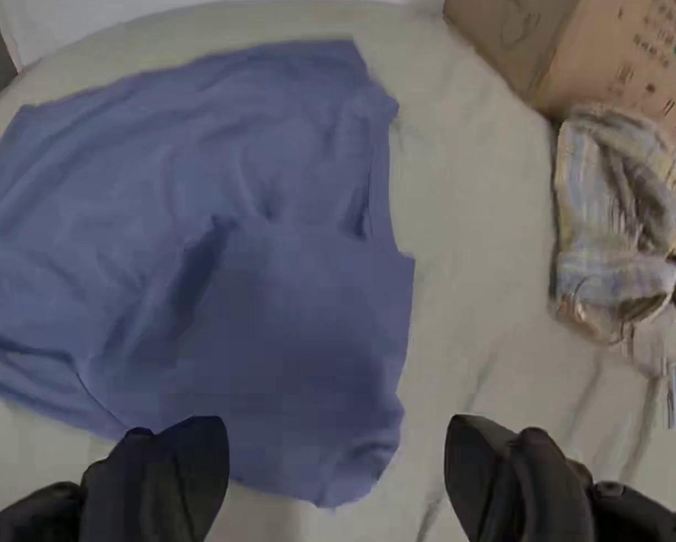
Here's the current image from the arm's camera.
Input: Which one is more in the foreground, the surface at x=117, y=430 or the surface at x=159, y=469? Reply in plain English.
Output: The surface at x=159, y=469, it seems.
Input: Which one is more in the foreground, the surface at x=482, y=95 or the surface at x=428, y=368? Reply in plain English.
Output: The surface at x=428, y=368, it seems.
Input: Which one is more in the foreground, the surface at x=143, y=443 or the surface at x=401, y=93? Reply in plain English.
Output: The surface at x=143, y=443, it seems.
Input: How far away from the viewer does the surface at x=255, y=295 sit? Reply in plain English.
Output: The camera is 20.3cm from the surface at x=255, y=295.
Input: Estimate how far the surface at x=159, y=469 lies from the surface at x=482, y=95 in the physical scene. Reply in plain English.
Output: About 53.2cm, straight-line.
